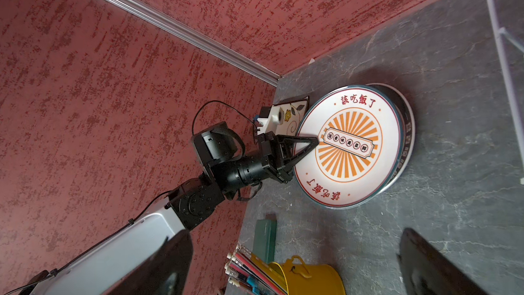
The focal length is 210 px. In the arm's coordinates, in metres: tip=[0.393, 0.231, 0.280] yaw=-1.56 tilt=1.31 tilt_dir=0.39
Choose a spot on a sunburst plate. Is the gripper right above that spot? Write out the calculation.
Sunburst plate: at (350, 144)
Where the gripper would land: (498, 270)
Gap right in the image ~ -0.121 m
Gap up in the image ~ 0.186 m
Image right, in the arm's axes = (cos(yaw), sin(yaw)) = (cos(-1.56), sin(-1.56)) = (0.011, -1.000)
Image up, in the arm's axes = (-sin(yaw), cos(yaw)) = (1.000, 0.011)
Move = gap right * image right + gap up * image up = -0.121 * (0.011, -1.000) + 0.186 * (1.000, 0.011) = (0.185, 0.123) m
New position = tip + move = (0.393, 0.231) + (0.185, 0.123) = (0.578, 0.354) m
Length of the move = sqrt(0.185**2 + 0.123**2) = 0.222 m
Lined up (within 0.02 m)? 0.222 >= 0.02, so no
